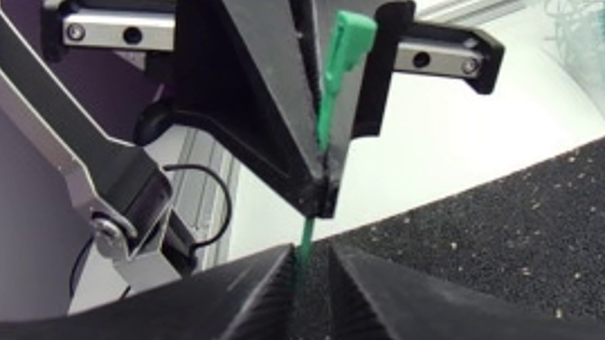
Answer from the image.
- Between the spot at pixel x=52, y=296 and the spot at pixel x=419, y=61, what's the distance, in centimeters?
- I get 168.3 centimeters.
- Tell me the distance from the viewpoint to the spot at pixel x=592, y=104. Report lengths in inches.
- That's 19.2 inches.
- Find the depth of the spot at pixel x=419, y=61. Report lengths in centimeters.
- Estimated at 18.3 centimeters.
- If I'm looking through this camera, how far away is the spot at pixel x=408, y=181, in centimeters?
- The spot at pixel x=408, y=181 sits about 52.4 centimeters away.
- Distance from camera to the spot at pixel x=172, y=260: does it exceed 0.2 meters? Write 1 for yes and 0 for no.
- 1
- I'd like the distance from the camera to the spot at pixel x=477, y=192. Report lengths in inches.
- About 17.8 inches.
